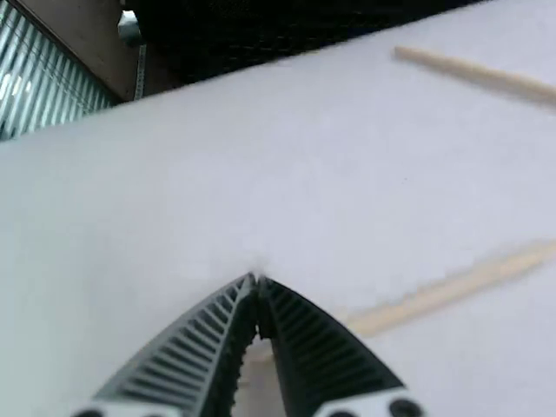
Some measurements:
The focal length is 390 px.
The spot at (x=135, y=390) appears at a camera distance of 85mm.
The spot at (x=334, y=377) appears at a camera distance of 90mm.
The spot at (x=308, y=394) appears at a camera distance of 87mm.
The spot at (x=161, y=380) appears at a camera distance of 88mm.
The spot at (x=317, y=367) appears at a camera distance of 94mm.
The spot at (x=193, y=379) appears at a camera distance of 89mm.
